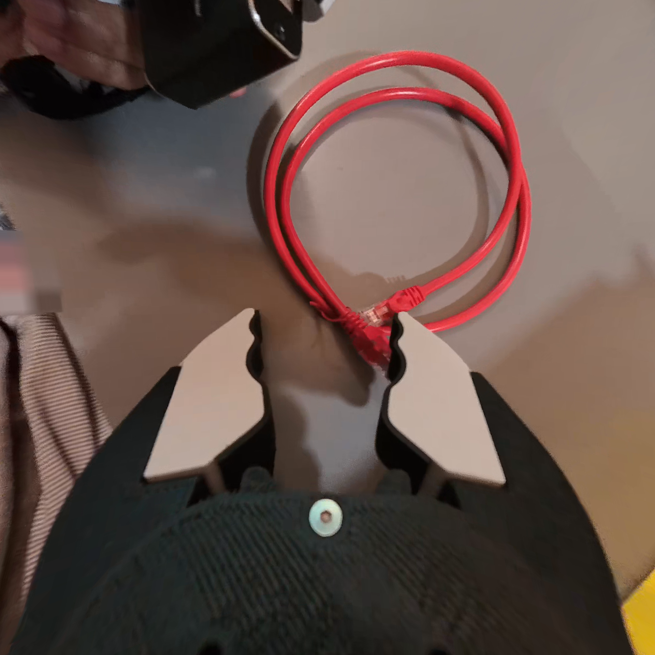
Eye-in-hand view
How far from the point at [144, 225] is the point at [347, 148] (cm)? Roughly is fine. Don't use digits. twelve centimetres
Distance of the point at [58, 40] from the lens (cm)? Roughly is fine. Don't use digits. eleven centimetres
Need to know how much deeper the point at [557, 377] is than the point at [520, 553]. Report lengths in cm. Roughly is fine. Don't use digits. eleven centimetres
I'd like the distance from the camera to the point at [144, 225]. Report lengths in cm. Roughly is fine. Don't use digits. fifteen centimetres
